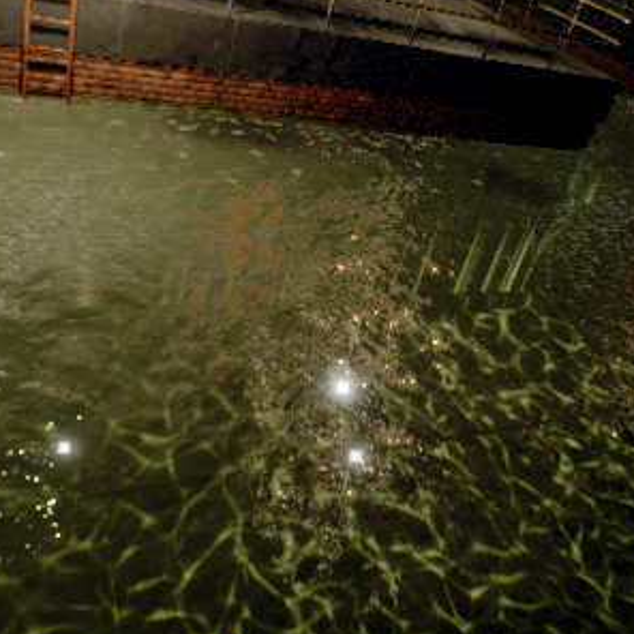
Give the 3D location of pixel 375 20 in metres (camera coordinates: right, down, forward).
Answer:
(0.85, -4.23, 9.19)

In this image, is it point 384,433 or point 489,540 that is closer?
point 489,540

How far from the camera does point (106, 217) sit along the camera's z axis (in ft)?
29.5

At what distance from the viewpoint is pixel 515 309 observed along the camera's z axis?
12695mm

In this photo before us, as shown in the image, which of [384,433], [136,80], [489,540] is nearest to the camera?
[136,80]

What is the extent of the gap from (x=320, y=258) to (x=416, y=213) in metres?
1.70

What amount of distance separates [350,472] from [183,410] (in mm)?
2410

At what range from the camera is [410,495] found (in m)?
9.80

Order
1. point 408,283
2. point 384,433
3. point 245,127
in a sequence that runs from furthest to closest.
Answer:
1. point 408,283
2. point 384,433
3. point 245,127

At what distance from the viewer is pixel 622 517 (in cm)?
1042

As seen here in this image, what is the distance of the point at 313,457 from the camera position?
9.72 m

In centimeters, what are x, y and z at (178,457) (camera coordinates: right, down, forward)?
(-168, 168, 923)

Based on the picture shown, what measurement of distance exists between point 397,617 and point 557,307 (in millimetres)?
7910

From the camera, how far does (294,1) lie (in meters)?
8.78

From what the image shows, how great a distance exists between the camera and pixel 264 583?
27.8 ft

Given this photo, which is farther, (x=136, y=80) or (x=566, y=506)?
(x=566, y=506)

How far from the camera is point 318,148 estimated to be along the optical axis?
9.36m

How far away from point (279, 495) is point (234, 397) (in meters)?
1.54

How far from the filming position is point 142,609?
7.80 m

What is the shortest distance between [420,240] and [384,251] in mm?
659

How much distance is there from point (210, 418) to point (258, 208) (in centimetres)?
292

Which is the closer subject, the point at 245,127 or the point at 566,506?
the point at 245,127

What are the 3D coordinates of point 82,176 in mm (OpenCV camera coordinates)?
(-2822, -1768, 8535)
